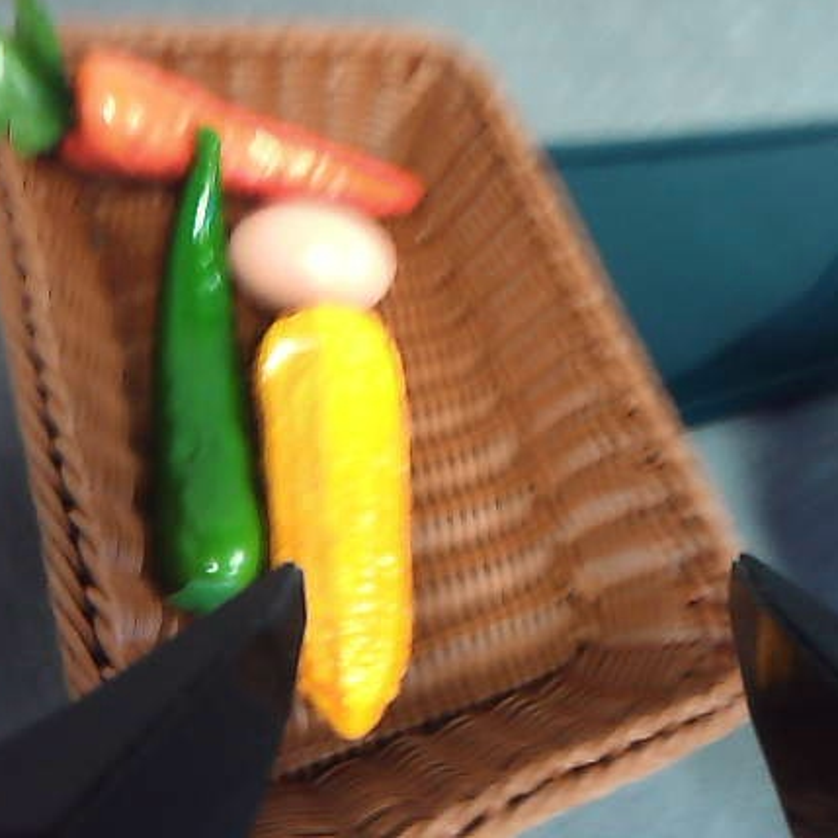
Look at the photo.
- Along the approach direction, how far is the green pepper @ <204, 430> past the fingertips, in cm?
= 15.6
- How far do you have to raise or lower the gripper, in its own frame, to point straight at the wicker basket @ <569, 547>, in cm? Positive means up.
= -10.9
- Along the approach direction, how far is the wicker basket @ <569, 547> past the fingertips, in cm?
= 18.5
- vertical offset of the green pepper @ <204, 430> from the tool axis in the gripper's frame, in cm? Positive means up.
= -4.7
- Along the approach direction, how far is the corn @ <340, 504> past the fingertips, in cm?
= 13.6
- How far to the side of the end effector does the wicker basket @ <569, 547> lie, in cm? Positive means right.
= 1.7
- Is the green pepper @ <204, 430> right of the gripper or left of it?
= left
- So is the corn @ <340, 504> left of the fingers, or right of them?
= left
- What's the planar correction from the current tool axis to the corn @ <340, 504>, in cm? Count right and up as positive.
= (-5.6, -6.3)
